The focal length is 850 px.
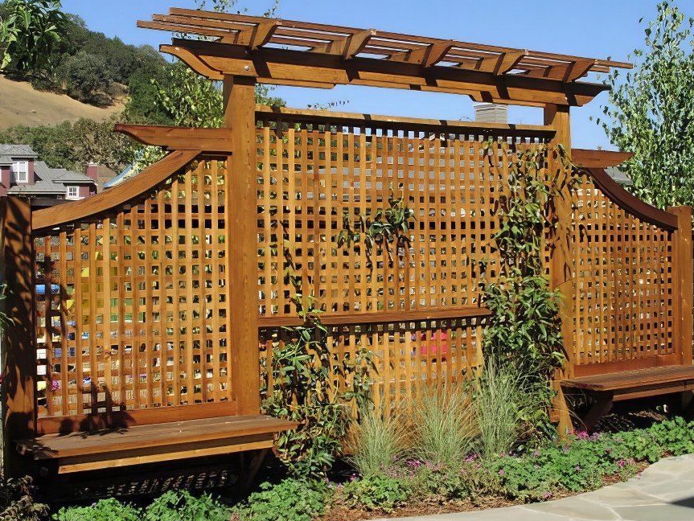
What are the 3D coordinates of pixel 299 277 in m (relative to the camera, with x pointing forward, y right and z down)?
(5.67, -0.32, 0.12)

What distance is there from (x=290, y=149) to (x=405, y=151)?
92cm

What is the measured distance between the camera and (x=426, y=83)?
6104 mm

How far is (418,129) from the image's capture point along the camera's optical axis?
20.2ft

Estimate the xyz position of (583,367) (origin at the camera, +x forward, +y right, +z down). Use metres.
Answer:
(6.86, 1.91, 0.87)

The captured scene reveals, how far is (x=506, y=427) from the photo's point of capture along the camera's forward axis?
5975mm

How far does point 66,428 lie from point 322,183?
2.28 m

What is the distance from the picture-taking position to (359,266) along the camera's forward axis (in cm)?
596

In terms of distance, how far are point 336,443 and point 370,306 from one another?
1.00 metres

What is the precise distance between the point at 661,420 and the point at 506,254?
8.01 feet

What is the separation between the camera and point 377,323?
19.7 feet

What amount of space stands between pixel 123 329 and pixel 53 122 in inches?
2595

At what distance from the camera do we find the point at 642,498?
18.1 feet

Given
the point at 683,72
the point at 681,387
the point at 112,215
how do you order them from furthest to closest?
the point at 683,72 > the point at 681,387 > the point at 112,215

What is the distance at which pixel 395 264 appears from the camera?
6.08 m

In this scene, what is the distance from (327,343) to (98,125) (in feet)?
190

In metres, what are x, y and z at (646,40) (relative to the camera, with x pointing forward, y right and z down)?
(8.73, 3.07, -2.25)

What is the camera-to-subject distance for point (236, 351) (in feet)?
17.6

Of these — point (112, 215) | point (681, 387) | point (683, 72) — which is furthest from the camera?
point (683, 72)

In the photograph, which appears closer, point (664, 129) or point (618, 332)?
point (618, 332)

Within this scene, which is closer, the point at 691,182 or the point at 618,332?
the point at 618,332

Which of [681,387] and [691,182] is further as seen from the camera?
[691,182]

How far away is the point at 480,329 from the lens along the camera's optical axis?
255 inches
